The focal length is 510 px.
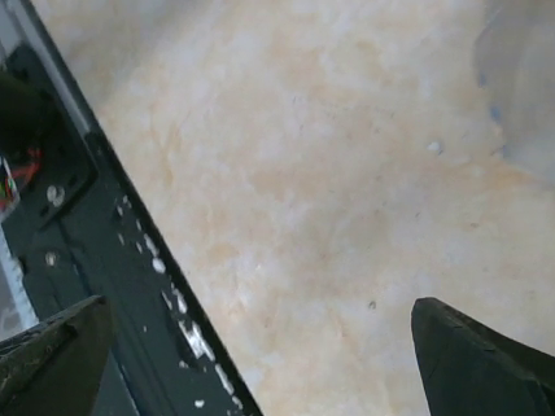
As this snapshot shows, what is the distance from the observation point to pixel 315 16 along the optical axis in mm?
339

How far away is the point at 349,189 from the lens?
0.290 metres

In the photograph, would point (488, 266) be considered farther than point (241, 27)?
No

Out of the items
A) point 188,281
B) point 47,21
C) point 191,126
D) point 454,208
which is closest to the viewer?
point 454,208

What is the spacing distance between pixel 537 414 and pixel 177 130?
322 millimetres

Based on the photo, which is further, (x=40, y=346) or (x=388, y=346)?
(x=388, y=346)

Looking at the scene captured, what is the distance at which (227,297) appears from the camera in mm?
307

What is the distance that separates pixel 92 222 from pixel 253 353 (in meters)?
0.170

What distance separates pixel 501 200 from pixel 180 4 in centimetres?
29.0

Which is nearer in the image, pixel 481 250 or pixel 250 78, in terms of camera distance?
pixel 481 250

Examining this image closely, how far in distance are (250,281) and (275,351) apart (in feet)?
0.146

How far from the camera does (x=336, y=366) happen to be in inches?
10.34

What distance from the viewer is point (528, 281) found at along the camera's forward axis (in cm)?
23.3

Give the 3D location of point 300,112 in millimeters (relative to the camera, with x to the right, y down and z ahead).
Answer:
(14, -60, 322)

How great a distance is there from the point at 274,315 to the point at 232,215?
0.071 metres

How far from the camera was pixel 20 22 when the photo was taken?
515 millimetres

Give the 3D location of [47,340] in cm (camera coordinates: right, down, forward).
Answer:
(-4.9, 2.8, 10.7)

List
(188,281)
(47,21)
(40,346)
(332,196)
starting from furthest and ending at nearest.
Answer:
(47,21)
(188,281)
(332,196)
(40,346)

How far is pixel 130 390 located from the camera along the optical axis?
31.5 centimetres

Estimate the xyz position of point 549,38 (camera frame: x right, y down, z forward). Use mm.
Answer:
(138, -86, 262)

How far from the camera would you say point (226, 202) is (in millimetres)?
329

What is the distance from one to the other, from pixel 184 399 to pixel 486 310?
7.01 inches

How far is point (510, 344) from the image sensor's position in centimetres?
10.5
